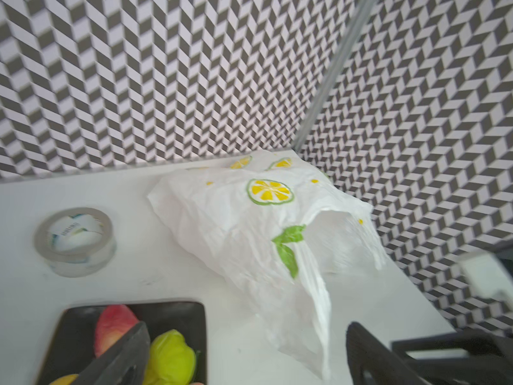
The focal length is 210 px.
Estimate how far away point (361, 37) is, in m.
0.592
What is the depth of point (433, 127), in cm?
50.5
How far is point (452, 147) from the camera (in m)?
0.487
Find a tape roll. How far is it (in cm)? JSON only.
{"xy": [75, 242], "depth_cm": 38.2}
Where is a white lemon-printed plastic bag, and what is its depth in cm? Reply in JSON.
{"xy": [237, 213], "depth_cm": 27.2}
